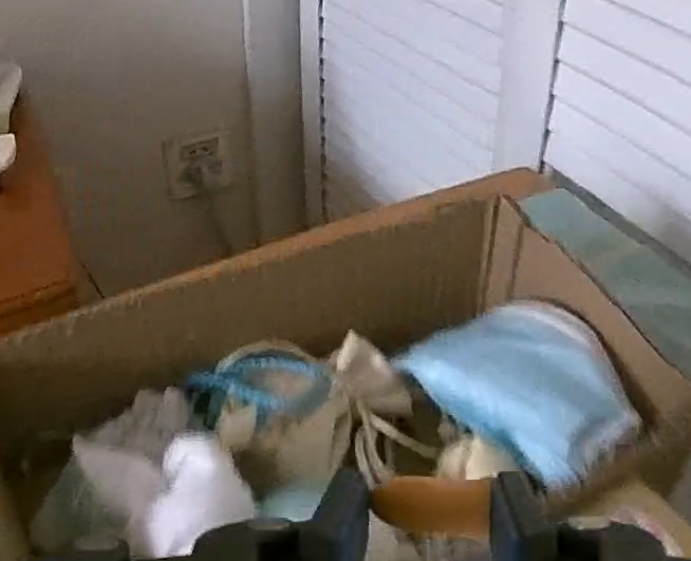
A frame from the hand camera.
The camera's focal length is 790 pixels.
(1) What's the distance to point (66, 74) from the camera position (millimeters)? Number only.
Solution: 817
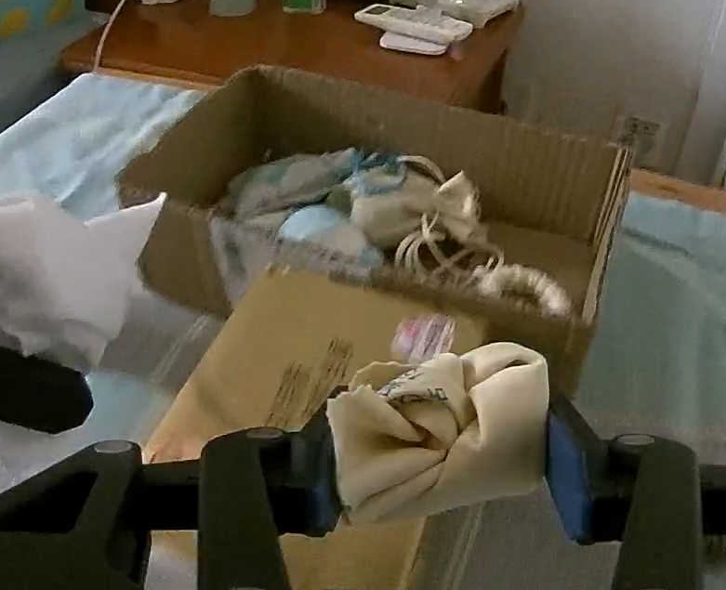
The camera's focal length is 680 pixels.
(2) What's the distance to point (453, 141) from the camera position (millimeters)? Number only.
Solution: 368
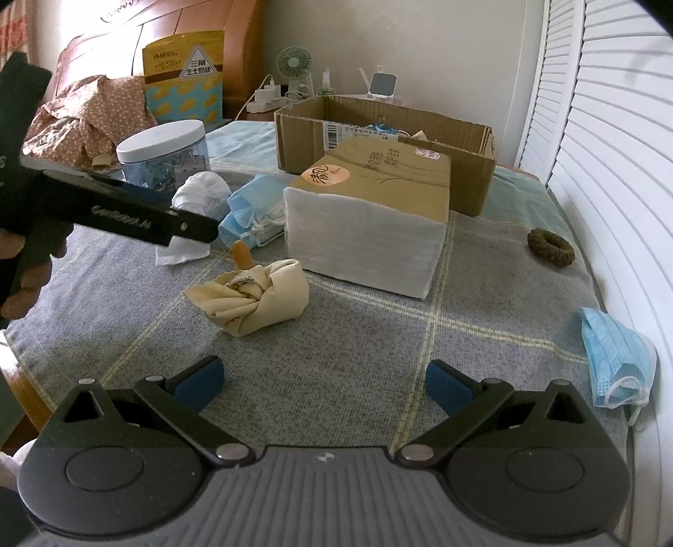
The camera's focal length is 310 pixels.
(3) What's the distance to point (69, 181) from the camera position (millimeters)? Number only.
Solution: 108
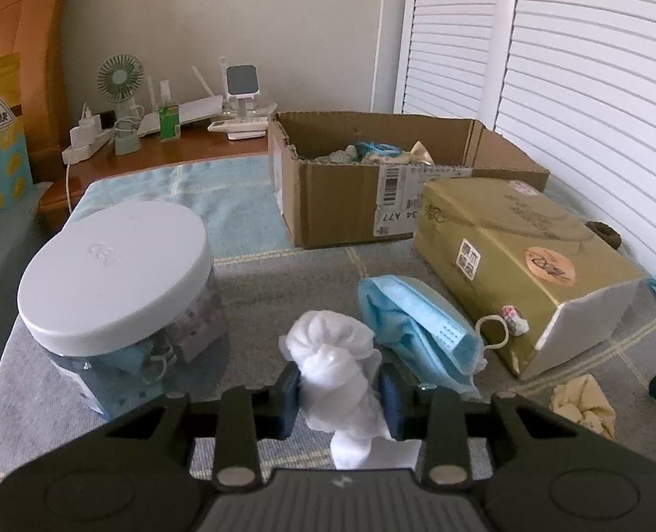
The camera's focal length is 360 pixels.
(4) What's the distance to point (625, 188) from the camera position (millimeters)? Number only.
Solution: 296
